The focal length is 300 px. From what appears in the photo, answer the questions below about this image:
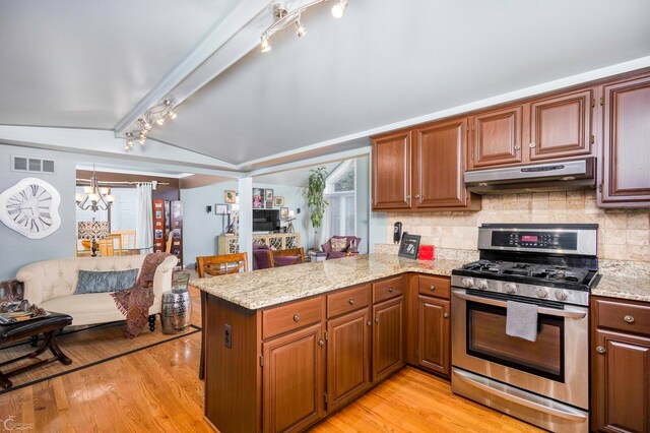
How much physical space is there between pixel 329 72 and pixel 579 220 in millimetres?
2183

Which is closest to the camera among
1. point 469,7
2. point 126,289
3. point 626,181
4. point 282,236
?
point 469,7

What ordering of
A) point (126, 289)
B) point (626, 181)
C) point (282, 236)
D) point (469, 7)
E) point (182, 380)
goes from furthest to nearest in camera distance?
point (282, 236) > point (126, 289) > point (182, 380) > point (626, 181) > point (469, 7)

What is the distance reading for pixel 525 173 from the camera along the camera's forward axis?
2.10m

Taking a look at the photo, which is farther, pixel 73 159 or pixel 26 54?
pixel 73 159

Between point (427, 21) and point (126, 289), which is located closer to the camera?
point (427, 21)

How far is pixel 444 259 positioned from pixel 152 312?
3283 mm

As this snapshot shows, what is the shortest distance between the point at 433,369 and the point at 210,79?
9.35ft

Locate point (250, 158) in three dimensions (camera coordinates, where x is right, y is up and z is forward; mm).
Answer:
(-1189, 930, 4766)

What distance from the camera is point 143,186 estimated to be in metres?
7.54

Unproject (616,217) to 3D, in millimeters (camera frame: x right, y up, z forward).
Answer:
(2063, -4, 2113)

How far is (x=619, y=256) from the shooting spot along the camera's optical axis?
2.10m

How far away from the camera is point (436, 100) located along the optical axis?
7.99 feet

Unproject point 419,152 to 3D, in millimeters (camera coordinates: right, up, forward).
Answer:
(866, 579, 2727)

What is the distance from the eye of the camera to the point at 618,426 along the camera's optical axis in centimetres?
168

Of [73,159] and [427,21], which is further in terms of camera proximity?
[73,159]

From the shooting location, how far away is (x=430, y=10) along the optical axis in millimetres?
1604

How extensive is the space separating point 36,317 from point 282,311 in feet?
8.28

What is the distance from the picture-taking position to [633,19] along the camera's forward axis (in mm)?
1518

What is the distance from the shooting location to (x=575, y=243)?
2.20 meters

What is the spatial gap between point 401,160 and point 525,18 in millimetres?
1399

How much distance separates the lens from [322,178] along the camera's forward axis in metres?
8.82

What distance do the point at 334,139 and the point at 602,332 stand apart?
2750 mm
